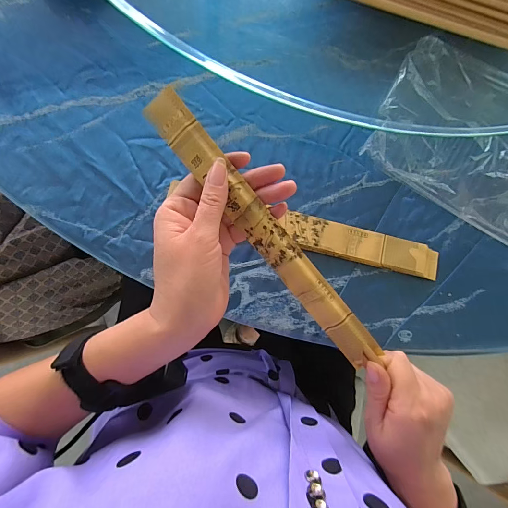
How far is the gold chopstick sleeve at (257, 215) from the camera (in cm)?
24.6
